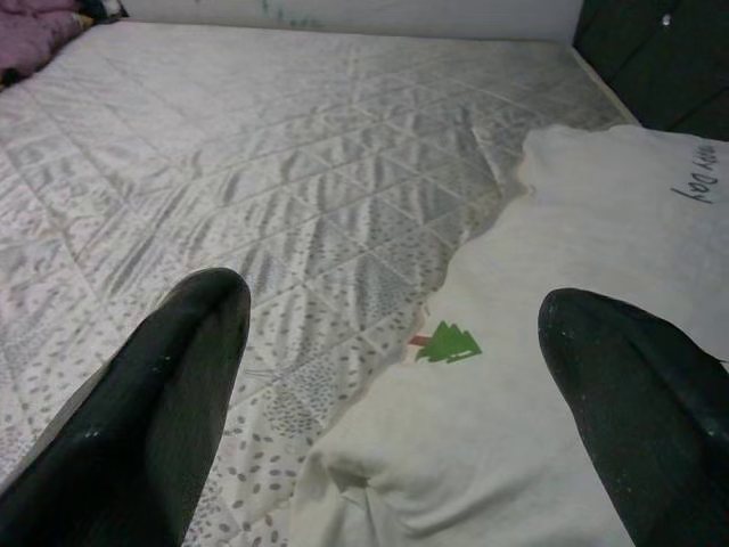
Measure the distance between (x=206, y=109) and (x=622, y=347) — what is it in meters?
0.95

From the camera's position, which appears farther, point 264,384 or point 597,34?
point 597,34

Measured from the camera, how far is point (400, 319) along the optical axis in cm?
51.6

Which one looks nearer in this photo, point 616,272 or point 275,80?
point 616,272

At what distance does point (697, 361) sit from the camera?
0.220 feet

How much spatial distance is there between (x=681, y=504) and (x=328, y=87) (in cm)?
103.8

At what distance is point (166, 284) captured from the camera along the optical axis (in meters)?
0.54

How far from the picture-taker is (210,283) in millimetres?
90

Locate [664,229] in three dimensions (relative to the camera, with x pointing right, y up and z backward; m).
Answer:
(0.239, 0.036, -0.369)

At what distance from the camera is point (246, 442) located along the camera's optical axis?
40.3 centimetres

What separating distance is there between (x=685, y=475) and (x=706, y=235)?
38.4 cm

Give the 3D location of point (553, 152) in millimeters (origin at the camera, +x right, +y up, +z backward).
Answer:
(236, 157, -588)

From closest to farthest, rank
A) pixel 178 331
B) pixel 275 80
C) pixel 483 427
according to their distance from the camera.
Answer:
pixel 178 331 < pixel 483 427 < pixel 275 80

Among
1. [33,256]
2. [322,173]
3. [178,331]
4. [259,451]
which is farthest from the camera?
[322,173]

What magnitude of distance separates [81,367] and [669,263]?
530 millimetres

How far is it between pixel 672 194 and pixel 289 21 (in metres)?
1.20

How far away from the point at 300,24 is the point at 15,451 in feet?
4.11

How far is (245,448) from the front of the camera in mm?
399

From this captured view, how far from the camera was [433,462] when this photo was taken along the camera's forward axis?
0.936ft

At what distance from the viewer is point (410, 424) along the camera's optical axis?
30.3cm

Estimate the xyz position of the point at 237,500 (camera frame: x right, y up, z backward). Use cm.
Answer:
(-10.5, -18.2, -36.8)

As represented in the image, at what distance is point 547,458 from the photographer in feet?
0.86

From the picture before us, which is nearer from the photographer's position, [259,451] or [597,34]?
[259,451]
